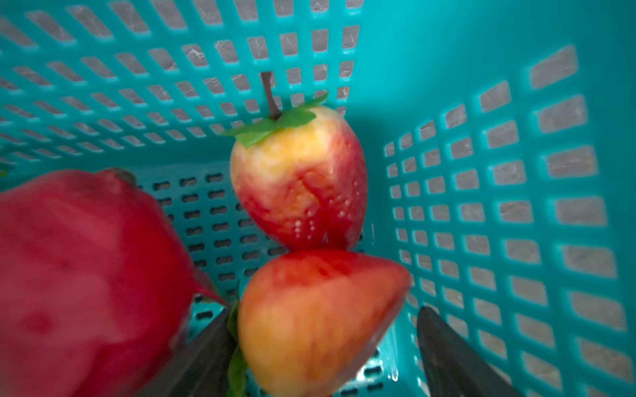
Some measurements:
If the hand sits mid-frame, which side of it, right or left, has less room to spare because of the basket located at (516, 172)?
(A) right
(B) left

(A)

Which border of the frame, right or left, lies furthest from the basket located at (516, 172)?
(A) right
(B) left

(B)

